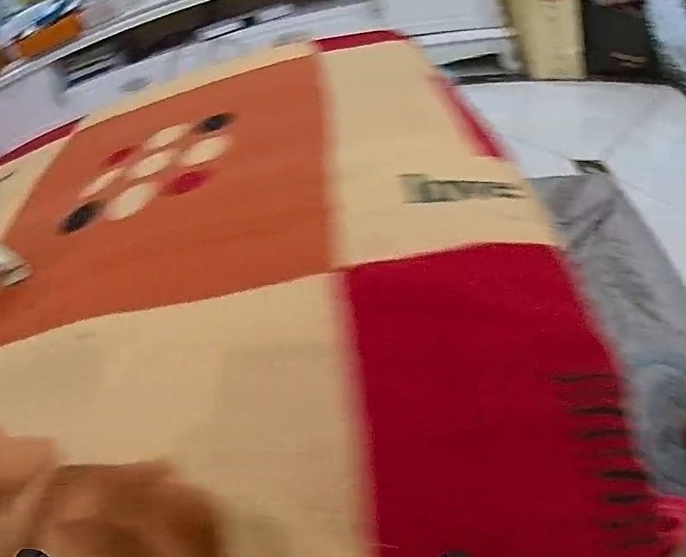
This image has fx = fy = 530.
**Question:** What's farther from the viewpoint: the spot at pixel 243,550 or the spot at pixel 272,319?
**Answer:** spot at pixel 272,319

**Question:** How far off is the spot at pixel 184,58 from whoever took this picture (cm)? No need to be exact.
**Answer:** 164

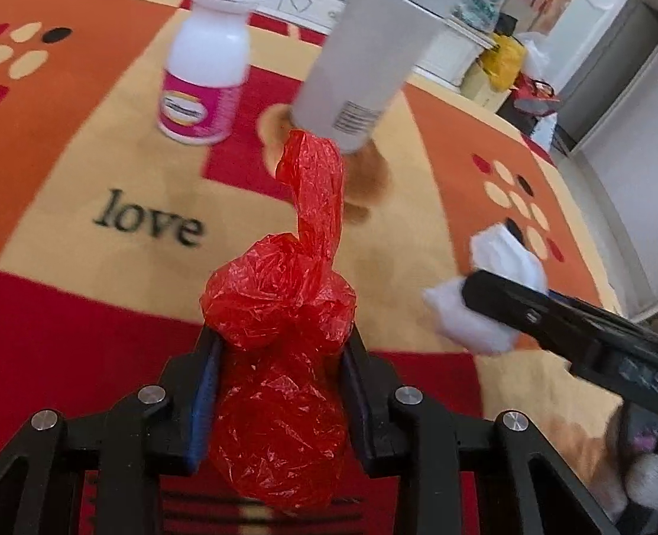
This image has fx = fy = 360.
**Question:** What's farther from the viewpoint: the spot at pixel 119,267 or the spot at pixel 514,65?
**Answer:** spot at pixel 514,65

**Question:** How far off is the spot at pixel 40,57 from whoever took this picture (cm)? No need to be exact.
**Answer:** 18

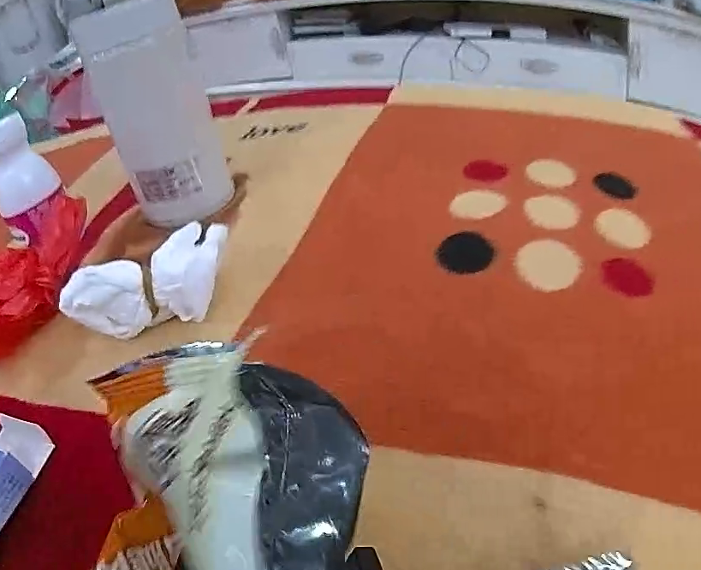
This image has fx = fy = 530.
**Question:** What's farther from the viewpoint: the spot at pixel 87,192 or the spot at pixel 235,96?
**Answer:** spot at pixel 235,96

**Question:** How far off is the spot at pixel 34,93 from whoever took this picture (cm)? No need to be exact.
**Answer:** 192

